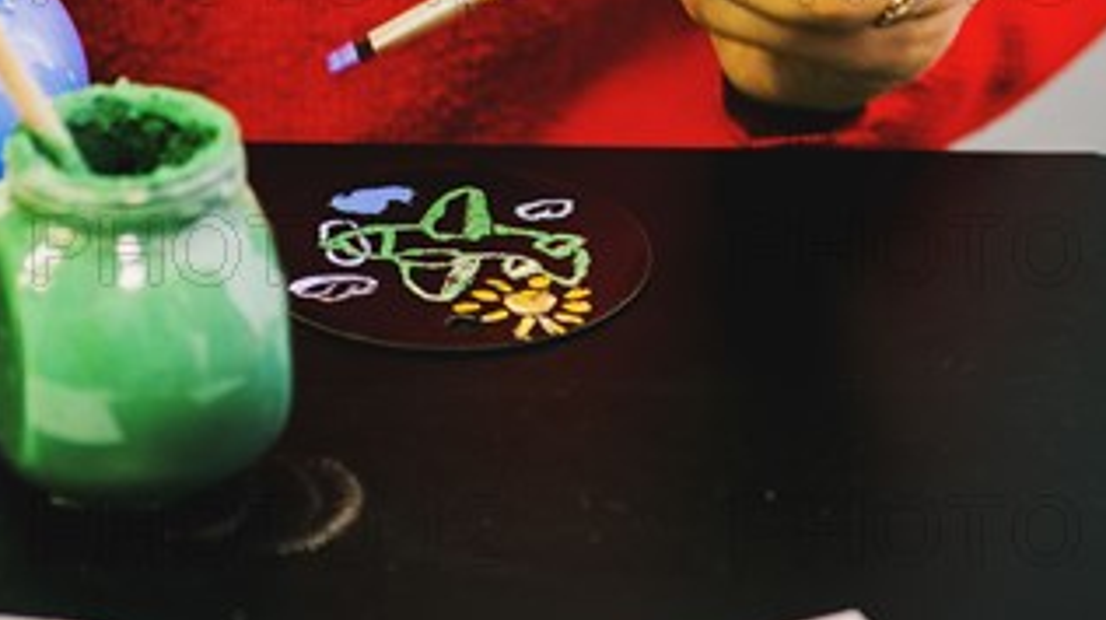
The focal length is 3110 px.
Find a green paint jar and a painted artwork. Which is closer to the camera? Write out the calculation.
Green paint jar: pixel (131, 302), depth ~ 66.2 cm
Painted artwork: pixel (460, 260), depth ~ 79.4 cm
Comparison: 66.2 < 79.4
Closer to the camera: green paint jar
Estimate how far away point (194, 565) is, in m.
0.666
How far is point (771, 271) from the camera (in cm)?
79.0
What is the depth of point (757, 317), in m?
0.765
